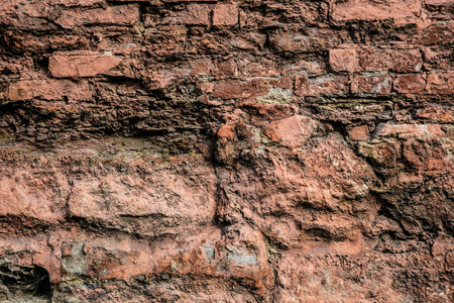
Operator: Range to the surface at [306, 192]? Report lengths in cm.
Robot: About 104.7 cm from the camera.
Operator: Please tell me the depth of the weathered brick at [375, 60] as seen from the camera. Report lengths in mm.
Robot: Depth: 1067 mm.
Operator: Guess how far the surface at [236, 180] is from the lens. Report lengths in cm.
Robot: It's roughly 107.2 cm from the lens.
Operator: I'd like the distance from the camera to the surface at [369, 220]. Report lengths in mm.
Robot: That's 1063 mm.
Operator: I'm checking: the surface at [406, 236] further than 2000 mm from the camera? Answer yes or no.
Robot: no
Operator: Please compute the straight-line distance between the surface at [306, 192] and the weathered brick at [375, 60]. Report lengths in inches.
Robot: My estimate is 14.6 in.
